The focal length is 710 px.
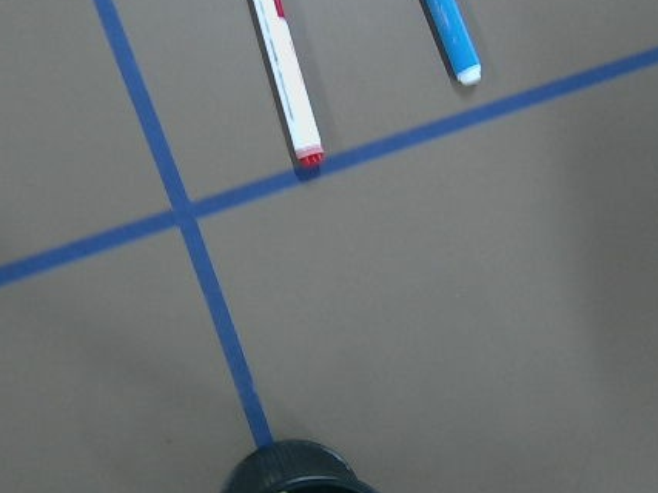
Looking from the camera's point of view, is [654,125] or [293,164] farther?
[654,125]

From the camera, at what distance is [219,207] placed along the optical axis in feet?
1.31

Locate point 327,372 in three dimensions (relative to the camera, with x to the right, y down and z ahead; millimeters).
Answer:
(-1, 71, 403)

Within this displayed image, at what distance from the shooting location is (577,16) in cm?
44.5

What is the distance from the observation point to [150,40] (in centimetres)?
39.9

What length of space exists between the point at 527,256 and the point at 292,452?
18.2 centimetres

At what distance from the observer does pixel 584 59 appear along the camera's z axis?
444 millimetres

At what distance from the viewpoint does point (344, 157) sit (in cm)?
41.3

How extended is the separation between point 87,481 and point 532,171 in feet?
1.01

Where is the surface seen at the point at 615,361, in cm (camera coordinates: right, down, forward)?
(17.5, 7.0, 43.3)

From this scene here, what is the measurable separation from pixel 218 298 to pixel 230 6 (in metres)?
0.17

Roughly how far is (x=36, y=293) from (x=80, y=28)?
0.484 ft

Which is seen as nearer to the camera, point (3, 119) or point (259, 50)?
point (3, 119)

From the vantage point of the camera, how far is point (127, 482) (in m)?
0.38

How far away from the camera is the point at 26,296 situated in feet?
1.24

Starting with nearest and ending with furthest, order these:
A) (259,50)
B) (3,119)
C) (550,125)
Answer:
1. (3,119)
2. (259,50)
3. (550,125)

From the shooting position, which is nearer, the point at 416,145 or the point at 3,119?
the point at 3,119

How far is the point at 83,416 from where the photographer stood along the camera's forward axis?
0.38 meters

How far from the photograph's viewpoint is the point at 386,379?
0.41 metres

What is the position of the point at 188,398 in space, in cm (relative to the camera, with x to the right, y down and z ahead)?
(-7.7, 8.3, 39.0)

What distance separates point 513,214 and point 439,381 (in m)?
0.11

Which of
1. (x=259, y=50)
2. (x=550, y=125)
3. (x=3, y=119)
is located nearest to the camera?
(x=3, y=119)

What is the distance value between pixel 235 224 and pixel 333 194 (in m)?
0.06
